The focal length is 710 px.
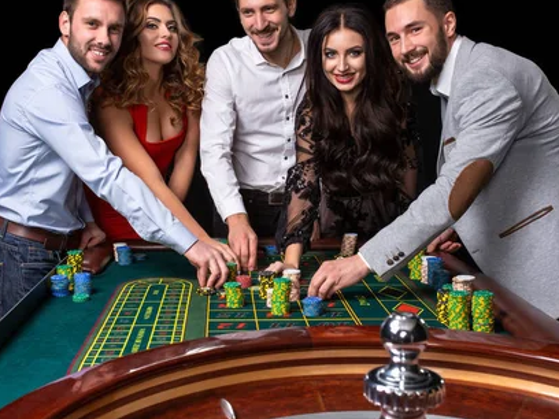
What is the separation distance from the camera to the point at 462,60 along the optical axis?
3.15 meters

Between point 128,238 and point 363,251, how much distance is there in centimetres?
164

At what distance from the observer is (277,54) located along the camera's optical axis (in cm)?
423

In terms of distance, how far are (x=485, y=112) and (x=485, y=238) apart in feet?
2.09

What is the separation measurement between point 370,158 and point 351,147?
118 mm

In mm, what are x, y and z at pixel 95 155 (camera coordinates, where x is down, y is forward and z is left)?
(-253, 3306, 863)

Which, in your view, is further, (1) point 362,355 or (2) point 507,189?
(2) point 507,189

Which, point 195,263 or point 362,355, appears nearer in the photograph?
point 362,355

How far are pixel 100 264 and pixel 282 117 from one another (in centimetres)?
162

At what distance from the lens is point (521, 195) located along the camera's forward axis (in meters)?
3.16

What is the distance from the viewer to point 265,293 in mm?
2813

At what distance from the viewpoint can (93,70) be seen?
12.2ft

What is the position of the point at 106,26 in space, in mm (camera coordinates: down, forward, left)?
(-935, 3591, 886)

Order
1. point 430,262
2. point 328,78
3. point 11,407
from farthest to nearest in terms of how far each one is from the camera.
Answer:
point 328,78 > point 430,262 > point 11,407

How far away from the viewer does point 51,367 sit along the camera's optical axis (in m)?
2.04

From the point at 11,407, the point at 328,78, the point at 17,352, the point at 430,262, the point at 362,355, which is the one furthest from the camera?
the point at 328,78

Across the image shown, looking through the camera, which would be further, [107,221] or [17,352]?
[107,221]

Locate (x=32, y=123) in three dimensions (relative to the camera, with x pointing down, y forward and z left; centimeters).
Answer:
(-42, 347, 122)

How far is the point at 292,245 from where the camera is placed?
3.40 m

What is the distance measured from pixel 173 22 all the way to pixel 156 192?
1.01 metres

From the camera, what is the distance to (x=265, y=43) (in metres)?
4.05

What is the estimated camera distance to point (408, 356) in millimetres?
1056

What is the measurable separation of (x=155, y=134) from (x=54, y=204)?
2.62ft
